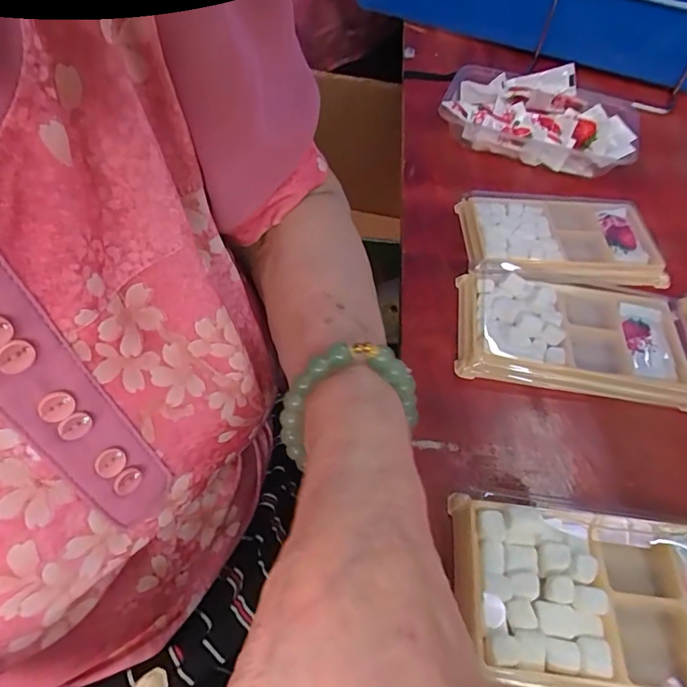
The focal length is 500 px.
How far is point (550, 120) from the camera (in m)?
0.422
